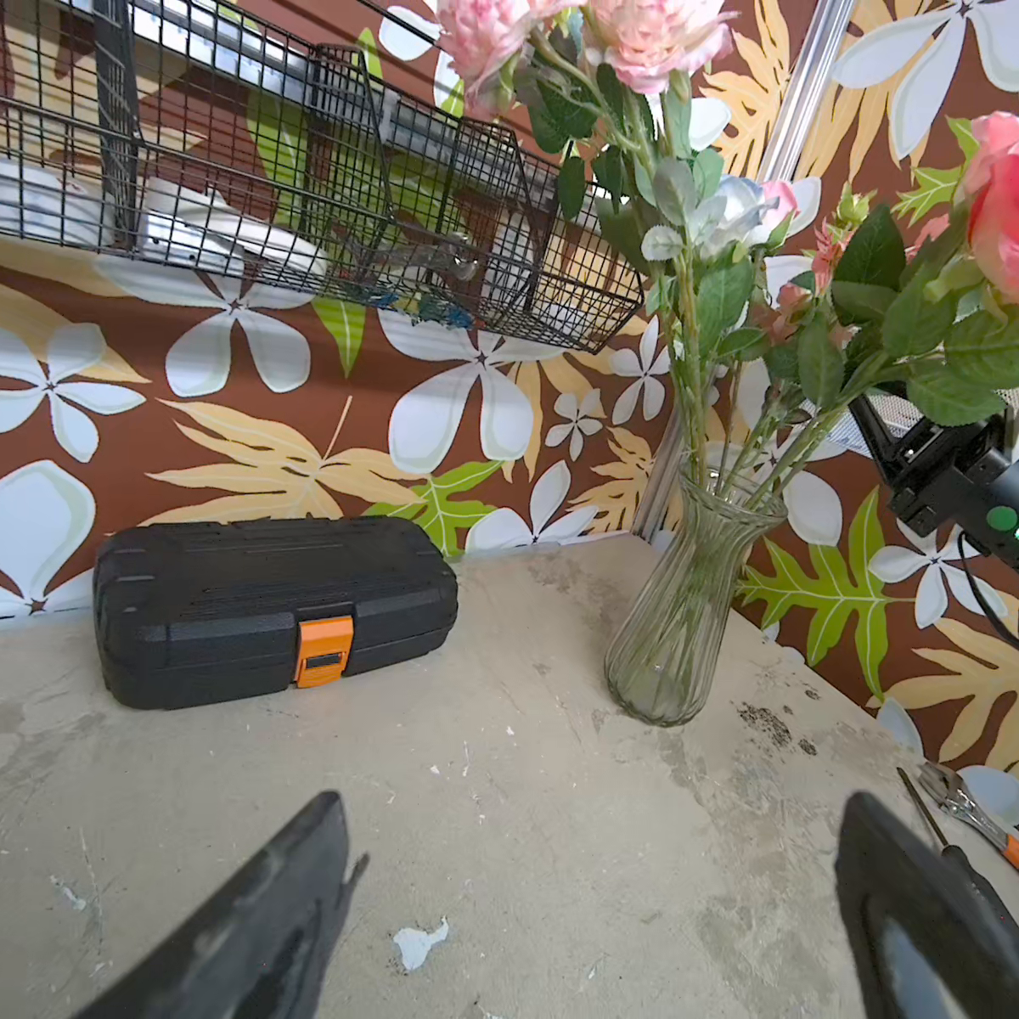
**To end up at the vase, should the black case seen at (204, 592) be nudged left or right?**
Right.

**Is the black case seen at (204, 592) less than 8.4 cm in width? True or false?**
False.

